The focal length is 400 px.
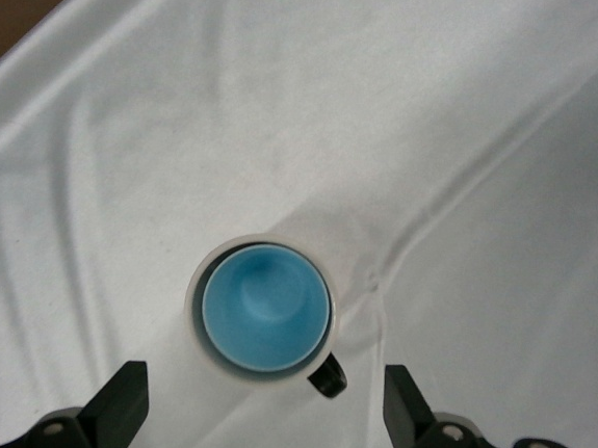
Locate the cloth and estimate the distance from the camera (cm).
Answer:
[424,102], 32.8 cm

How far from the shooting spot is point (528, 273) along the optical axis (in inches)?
12.78

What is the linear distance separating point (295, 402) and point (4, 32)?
0.39m

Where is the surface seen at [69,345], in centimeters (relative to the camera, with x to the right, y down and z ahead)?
(-19.1, 10.1, 32.8)

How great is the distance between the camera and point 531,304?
32.4 cm

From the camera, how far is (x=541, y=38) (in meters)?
0.33

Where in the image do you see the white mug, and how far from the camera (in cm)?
(196,301), 24.3 cm

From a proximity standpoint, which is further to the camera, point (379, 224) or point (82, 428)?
point (379, 224)

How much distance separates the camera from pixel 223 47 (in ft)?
1.09

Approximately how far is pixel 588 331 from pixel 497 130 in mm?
177

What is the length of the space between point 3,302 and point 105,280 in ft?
0.29

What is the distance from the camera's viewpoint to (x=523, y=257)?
12.79 inches

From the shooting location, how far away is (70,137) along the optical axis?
1.086ft

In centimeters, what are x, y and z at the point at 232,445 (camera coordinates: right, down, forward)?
(-5.5, 18.2, 32.5)

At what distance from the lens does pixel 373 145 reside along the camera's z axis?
32.8cm

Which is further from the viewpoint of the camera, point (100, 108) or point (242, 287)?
point (100, 108)

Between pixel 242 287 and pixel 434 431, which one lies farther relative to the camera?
pixel 242 287

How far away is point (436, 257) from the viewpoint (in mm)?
326

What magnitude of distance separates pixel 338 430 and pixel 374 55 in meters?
0.31

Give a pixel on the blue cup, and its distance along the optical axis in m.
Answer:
(265, 308), 0.258 m
